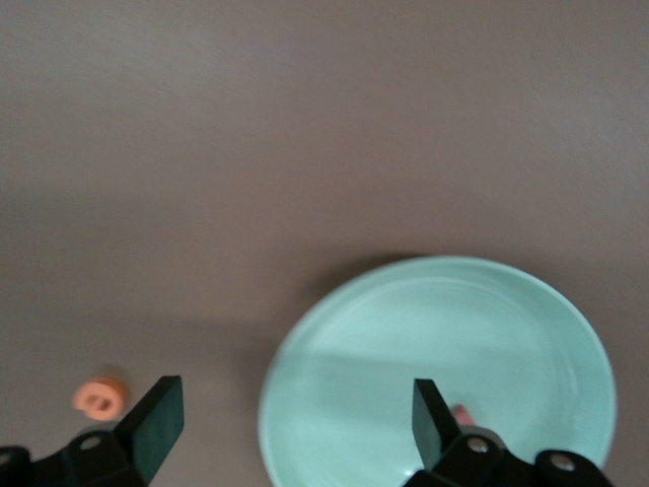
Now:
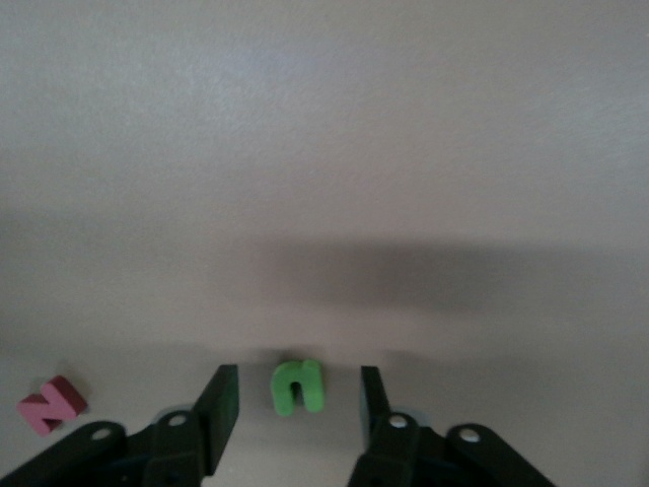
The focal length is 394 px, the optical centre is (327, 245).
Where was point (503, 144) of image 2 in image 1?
[62, 63]
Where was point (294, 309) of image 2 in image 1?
out of view
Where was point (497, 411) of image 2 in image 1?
[87, 299]
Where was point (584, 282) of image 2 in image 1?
[146, 190]
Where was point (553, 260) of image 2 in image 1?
[117, 168]
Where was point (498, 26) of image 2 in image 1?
out of view
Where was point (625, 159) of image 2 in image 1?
[167, 83]
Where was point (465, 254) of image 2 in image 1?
[42, 159]
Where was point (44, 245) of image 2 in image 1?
out of view
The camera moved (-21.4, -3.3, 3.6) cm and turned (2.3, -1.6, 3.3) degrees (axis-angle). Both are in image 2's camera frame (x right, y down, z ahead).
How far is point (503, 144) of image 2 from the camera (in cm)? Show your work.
Same point in image 1: (62, 63)
Lens distortion: small
With the camera's turn undone = (62, 63) rotated by (-2.3, 1.6, -3.3) degrees = (73, 100)
Parallax in x = 73 - 503 = -430 px
Pixels from centre = 73 - 327 = -254 px
Depth = (focal length * move right - pixels from centre * move ahead) / parallax = (394 * (-21.4) - (-254) * 3.6) / (-430) = (-8431.6 - (-914.4)) / (-430) = -7517.2 / (-430) = 17.5 cm
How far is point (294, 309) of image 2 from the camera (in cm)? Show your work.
Same point in image 1: out of view, so can't triangulate
Depth: about 18.5 cm
